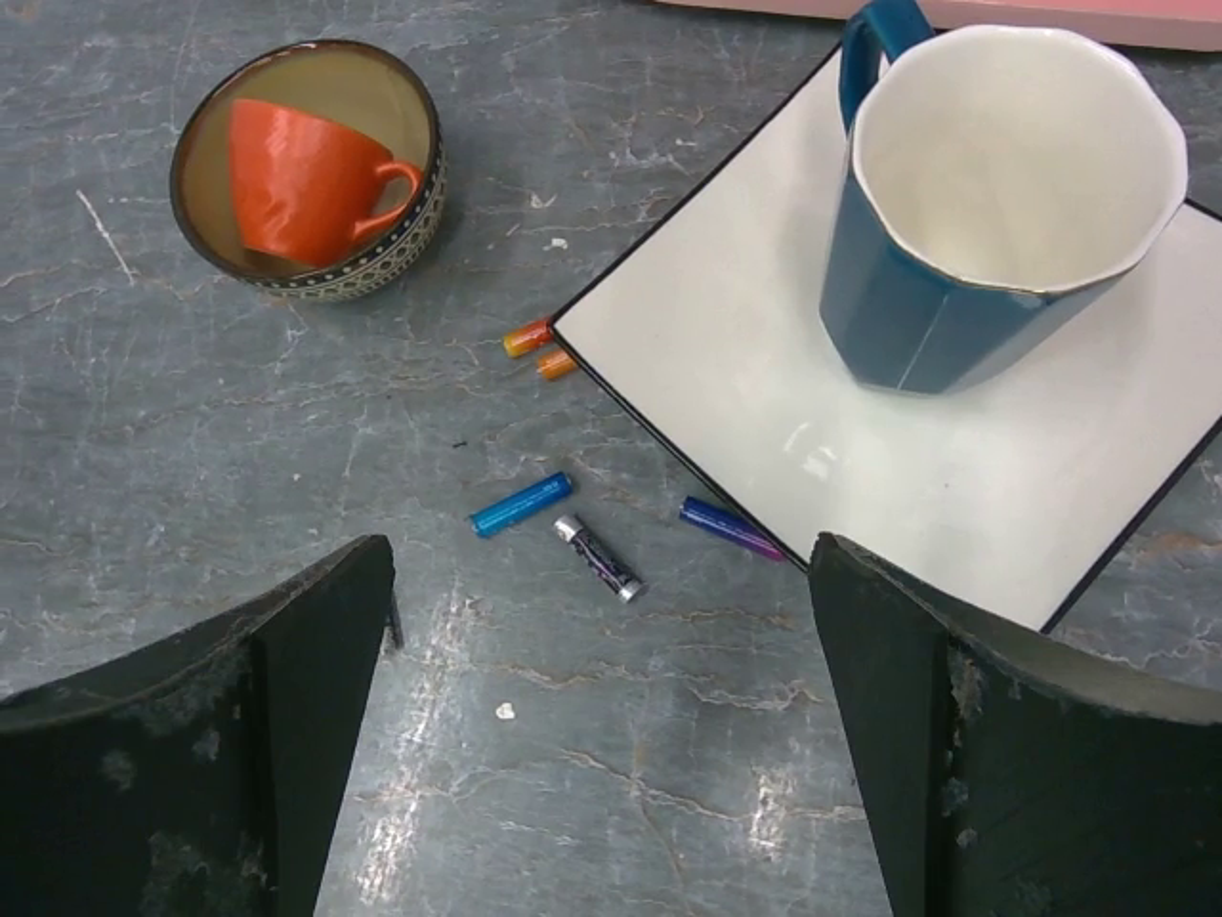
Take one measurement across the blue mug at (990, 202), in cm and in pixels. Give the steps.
True size ~ 8.0 cm
Endpoints: (843, 190), (1170, 218)
Size in pixels = sqrt((1170 - 843)**2 + (218 - 190)**2) = 328 px
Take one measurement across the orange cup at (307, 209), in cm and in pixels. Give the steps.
True size ~ 5.6 cm
Endpoints: (293, 261), (332, 123)
Size in pixels = sqrt((332 - 293)**2 + (261 - 123)**2) = 143 px
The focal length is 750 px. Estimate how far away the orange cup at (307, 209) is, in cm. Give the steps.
Distance from the camera = focal length * true size / size in pixels = 750 * 5.6 / 143 = 29.4 cm
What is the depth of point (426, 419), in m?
0.32
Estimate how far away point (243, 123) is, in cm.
29.3
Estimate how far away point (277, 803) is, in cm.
9.9
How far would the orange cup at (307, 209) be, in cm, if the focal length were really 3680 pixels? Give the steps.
Distance from the camera = focal length * true size / size in pixels = 3680 * 5.6 / 143 = 144.1 cm
